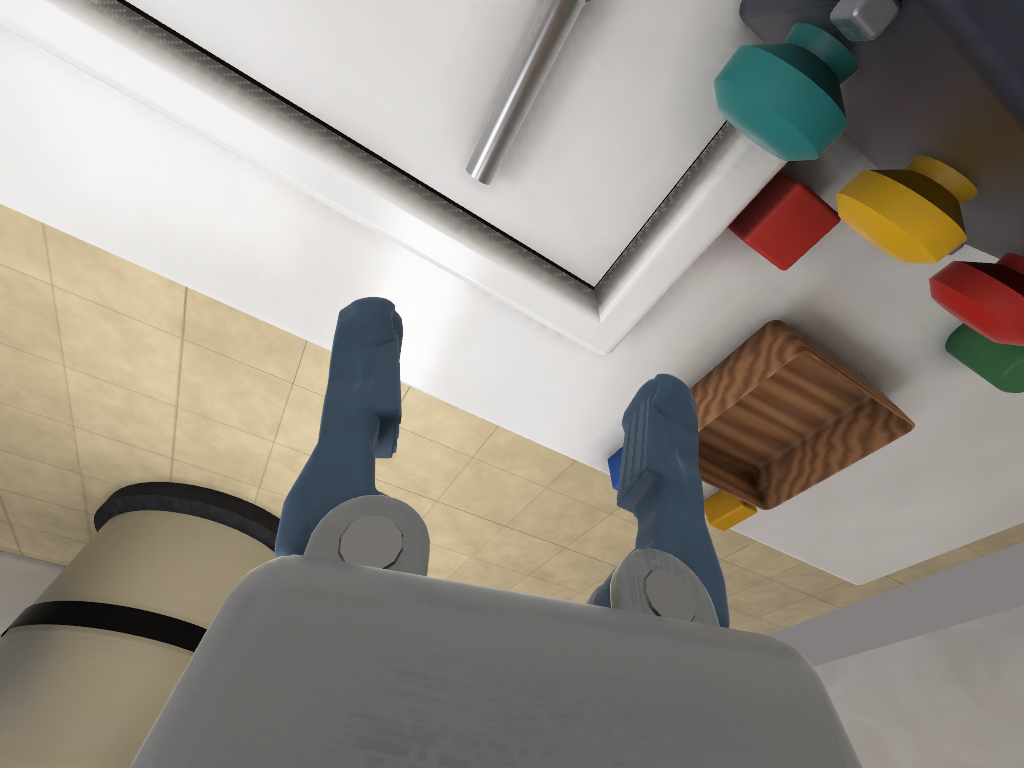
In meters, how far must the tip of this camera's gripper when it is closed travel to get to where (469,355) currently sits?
0.33

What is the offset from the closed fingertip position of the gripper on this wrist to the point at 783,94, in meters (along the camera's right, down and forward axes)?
(0.123, -0.129, 0.065)

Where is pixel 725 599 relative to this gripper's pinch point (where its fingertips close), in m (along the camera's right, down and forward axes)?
(0.036, 0.045, -0.049)

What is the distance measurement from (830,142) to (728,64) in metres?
0.07

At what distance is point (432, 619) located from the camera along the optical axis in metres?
0.04

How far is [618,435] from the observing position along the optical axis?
1.702 feet

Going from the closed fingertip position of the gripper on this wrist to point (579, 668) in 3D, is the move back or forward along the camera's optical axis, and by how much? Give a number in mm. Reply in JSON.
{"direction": "back", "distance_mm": 80}

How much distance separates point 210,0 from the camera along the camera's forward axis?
0.25 m

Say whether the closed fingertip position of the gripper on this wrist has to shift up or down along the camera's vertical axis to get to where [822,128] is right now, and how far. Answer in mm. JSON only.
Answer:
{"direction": "up", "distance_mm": 117}

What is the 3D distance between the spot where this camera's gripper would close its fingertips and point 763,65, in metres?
0.20

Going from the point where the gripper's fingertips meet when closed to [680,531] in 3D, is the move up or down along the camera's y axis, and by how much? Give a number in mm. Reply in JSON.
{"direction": "down", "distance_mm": 35}

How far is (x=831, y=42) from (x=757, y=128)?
0.134 ft

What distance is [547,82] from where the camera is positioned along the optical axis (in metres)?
0.27

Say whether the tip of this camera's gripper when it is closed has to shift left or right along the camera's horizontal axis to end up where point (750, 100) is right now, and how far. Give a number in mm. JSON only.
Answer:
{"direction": "right", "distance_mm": 113}

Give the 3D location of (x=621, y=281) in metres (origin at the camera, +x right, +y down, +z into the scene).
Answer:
(0.092, -0.086, 0.341)

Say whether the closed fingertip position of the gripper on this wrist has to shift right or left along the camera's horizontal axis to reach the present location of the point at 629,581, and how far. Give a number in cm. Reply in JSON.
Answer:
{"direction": "right", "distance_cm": 1.7}

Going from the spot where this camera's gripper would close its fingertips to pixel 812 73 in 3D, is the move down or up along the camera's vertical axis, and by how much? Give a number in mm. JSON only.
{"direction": "up", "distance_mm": 136}

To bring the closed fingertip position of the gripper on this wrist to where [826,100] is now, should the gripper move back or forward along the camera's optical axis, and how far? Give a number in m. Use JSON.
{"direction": "forward", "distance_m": 0.063}

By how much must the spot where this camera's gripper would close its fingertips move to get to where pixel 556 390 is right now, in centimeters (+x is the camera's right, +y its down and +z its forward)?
(4.9, 1.3, 35.3)
